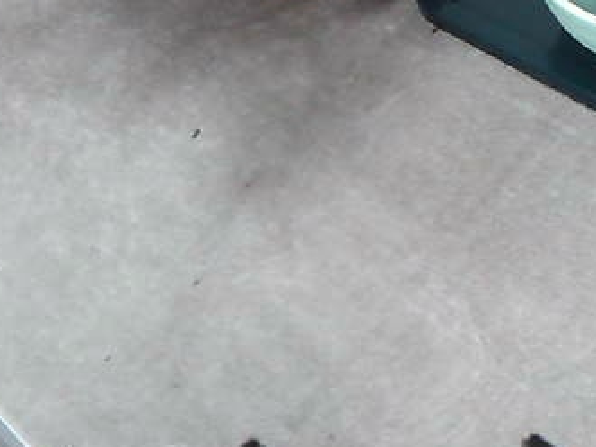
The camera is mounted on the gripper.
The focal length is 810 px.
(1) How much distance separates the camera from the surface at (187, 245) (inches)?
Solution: The depth is 14.6 inches.
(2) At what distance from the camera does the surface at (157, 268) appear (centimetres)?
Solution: 37.2 centimetres or so.
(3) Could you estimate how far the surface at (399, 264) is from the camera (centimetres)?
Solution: It's 32.6 centimetres away.
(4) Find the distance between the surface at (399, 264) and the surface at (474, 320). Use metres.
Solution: Looks like 0.040 metres.
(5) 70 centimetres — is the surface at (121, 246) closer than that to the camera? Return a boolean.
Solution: True
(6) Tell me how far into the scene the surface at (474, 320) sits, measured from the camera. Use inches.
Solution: Looks like 12.0 inches.
